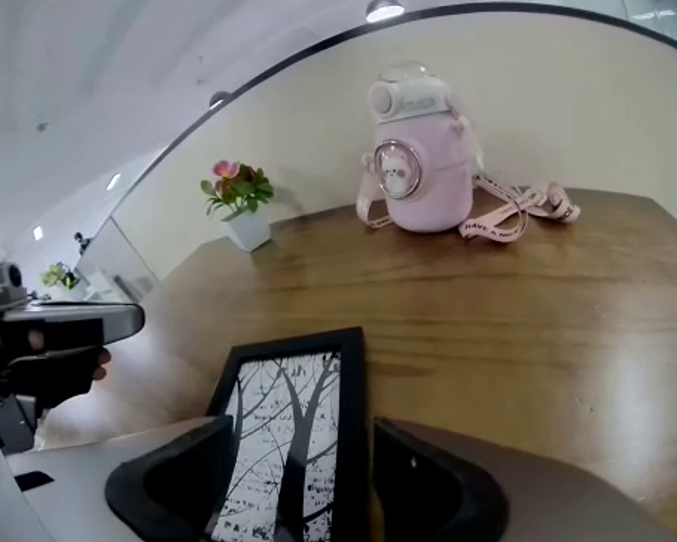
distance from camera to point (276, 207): 45.8 centimetres.
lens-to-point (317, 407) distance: 11.9 centimetres.
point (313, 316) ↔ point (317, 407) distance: 8.8 centimetres.
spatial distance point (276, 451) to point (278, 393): 3.9 centimetres.
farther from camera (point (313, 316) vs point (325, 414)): Point (313, 316).
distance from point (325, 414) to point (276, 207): 42.5 centimetres.
